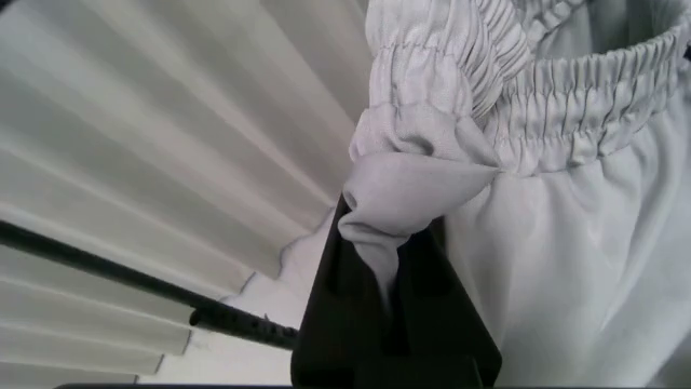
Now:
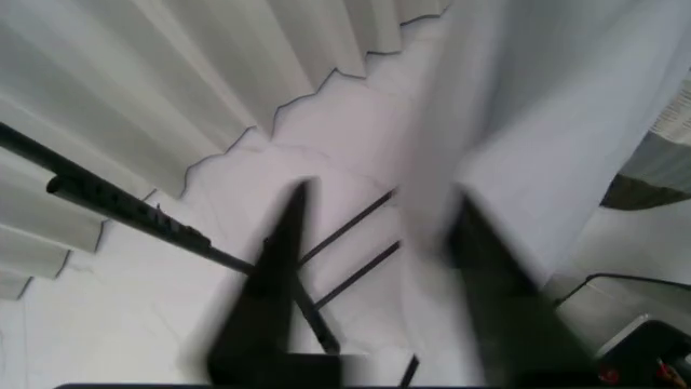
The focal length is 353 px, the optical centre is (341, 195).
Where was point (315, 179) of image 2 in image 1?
hidden
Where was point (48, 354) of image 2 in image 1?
out of view
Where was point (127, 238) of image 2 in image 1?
hidden
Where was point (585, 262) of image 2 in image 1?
out of view
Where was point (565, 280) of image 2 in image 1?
out of view
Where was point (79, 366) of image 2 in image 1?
out of view
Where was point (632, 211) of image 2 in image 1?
out of view
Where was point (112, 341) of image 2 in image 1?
out of view
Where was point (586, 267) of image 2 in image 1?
out of view
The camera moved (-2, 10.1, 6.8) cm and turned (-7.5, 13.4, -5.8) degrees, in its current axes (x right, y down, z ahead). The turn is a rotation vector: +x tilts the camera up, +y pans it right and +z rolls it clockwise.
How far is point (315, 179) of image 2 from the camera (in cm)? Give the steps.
Match in image 1: hidden, so can't triangulate
Depth by eye ≈ 120.0 cm
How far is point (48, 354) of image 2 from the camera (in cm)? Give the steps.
Match in image 1: out of view, so can't triangulate
Depth by eye ≈ 118.8 cm
